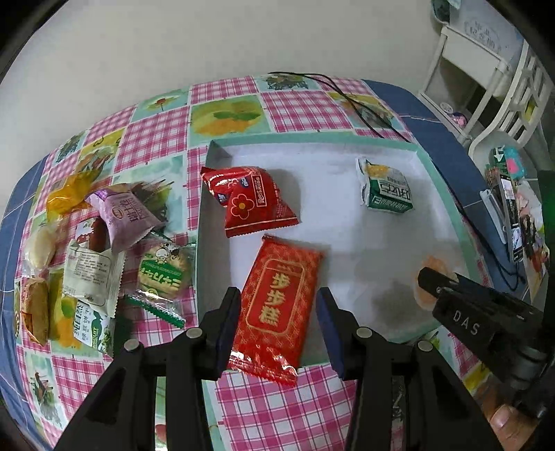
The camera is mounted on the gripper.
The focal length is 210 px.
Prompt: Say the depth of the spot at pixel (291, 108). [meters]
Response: 0.289 m

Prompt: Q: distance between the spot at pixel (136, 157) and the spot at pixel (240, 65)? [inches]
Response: 11.1 in

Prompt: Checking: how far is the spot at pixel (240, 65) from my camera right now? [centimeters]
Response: 32.4 cm

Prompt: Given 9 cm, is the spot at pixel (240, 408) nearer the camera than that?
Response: No

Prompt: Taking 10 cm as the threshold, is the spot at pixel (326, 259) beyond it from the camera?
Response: Yes

